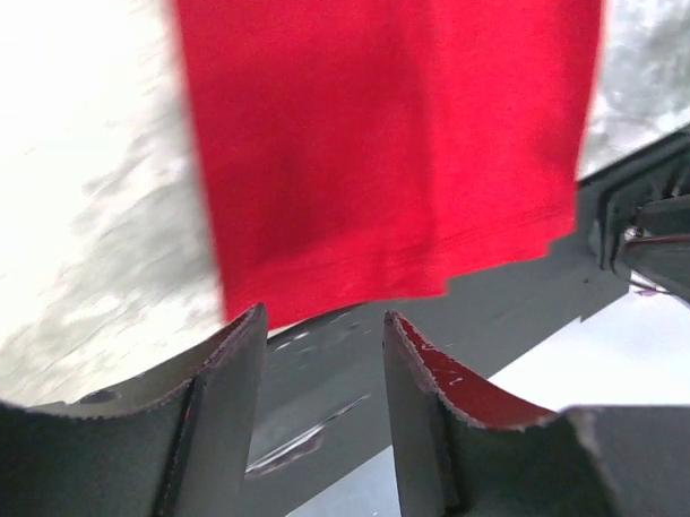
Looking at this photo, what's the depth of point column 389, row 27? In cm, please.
20.2 cm

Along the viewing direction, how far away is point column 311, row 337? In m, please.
0.243 m

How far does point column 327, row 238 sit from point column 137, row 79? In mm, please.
107 mm

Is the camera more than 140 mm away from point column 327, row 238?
Yes

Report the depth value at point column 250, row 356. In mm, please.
123 mm

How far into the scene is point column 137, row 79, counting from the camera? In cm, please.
16.4 cm

